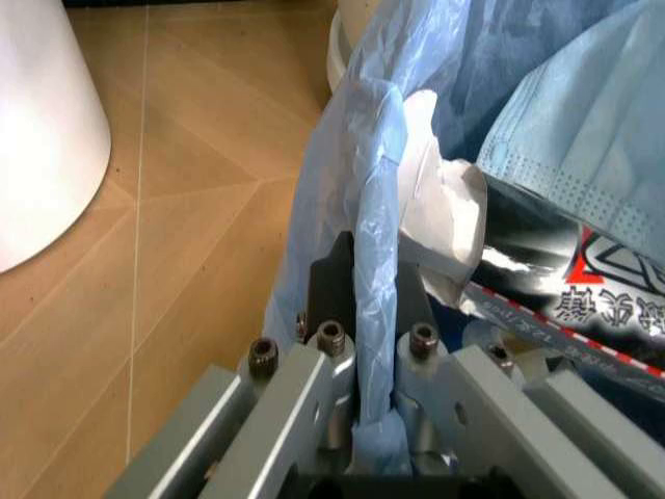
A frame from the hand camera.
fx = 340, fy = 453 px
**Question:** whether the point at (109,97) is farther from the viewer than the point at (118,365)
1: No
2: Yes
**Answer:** 2: Yes

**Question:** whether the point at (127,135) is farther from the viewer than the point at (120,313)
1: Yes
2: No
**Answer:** 1: Yes

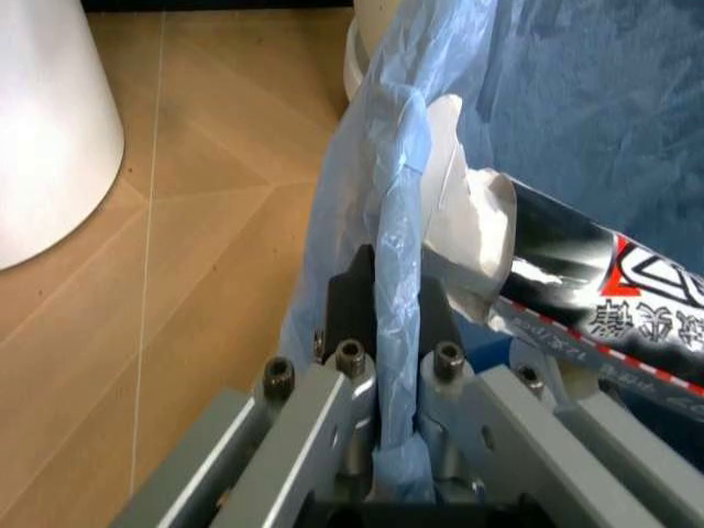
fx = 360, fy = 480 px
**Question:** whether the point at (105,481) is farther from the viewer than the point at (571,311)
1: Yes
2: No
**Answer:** 1: Yes

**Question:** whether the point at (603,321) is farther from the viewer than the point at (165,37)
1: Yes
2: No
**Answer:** 2: No

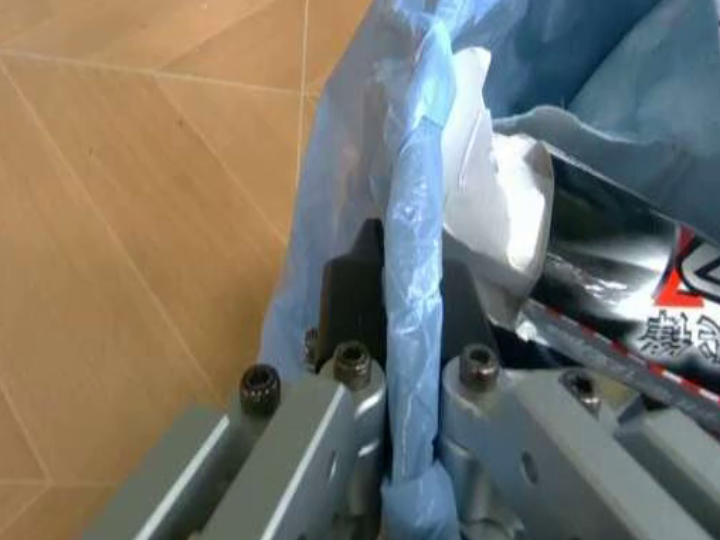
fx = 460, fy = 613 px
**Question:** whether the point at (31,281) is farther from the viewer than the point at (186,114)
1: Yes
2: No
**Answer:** 2: No

